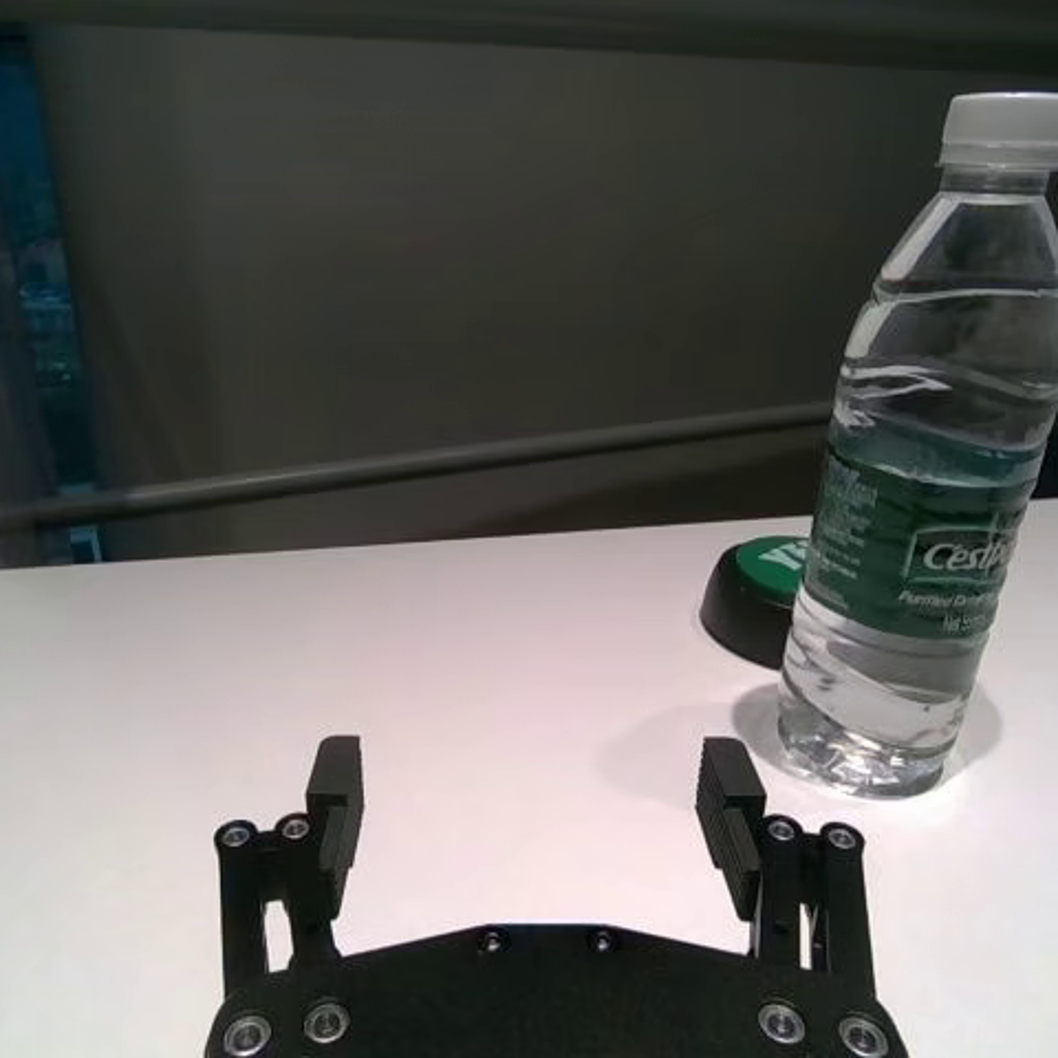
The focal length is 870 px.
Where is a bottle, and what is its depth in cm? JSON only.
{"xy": [957, 347], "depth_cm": 25.6}
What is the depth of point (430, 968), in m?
0.104
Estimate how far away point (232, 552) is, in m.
0.942
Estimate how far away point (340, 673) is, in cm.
38.6
